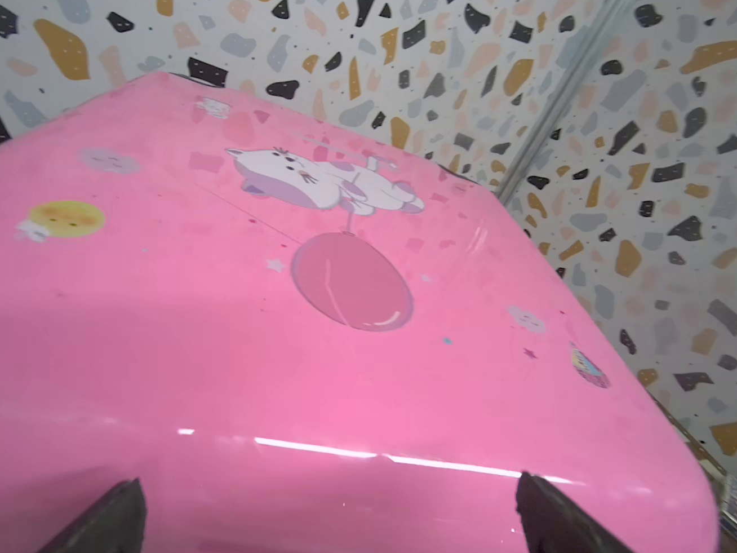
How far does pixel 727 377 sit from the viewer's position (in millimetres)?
629

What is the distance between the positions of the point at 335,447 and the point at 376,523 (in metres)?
0.03

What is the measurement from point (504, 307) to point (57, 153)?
23.1cm

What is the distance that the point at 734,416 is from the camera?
62.1 centimetres

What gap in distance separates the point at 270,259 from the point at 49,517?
4.16 inches

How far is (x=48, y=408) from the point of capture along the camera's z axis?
9.3 centimetres

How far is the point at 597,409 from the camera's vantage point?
178mm

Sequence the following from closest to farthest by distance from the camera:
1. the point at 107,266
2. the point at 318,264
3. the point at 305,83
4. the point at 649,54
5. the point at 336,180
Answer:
the point at 107,266 < the point at 318,264 < the point at 336,180 < the point at 305,83 < the point at 649,54

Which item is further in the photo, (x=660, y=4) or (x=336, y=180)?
(x=660, y=4)

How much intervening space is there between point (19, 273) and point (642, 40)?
917mm

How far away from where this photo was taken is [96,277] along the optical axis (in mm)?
122

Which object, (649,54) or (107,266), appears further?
(649,54)

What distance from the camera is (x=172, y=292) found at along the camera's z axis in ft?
0.43

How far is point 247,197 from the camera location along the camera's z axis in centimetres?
19.3

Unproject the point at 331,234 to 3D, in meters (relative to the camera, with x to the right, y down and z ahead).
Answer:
(-0.021, -0.020, 0.196)

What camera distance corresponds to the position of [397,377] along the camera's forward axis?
146 mm

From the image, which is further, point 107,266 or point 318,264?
point 318,264

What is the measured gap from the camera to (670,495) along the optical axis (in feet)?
0.53

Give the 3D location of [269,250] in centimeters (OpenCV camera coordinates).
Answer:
(-4.5, -1.1, 16.6)

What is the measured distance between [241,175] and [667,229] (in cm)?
74.2

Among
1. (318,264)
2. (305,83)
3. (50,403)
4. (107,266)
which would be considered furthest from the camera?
(305,83)

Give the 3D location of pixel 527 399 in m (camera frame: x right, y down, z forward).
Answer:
(0.065, 0.048, 0.165)

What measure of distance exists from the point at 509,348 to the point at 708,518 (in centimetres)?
9.5
